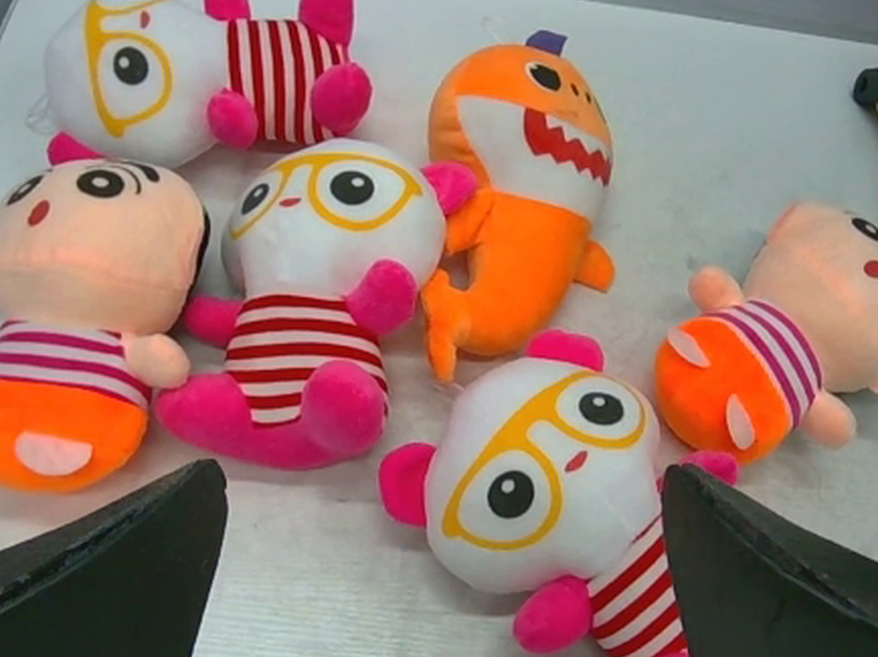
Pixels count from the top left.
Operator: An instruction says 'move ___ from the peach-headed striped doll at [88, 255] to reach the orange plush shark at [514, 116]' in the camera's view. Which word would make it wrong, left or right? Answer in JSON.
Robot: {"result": "left"}
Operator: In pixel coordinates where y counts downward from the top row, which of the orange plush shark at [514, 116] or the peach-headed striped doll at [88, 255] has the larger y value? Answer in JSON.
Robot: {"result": "the peach-headed striped doll"}
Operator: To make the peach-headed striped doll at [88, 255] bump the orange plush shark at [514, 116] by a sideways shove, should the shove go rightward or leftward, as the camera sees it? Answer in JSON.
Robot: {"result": "rightward"}
